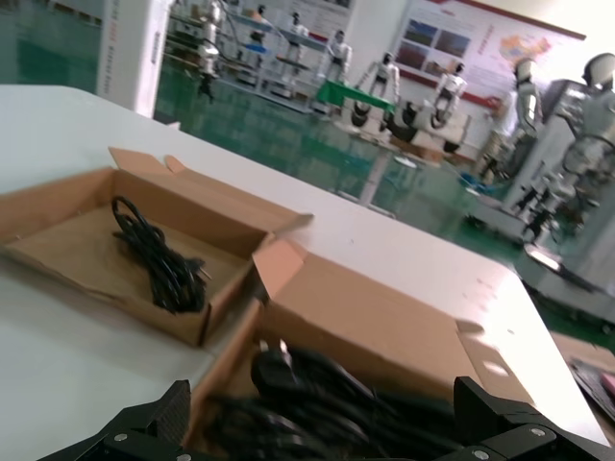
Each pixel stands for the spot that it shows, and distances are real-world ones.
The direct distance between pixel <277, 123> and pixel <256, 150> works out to 97 cm.
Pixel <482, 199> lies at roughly 293 cm from the camera.
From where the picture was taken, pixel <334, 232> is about 67 cm away.
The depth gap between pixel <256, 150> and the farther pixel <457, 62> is 109 cm.
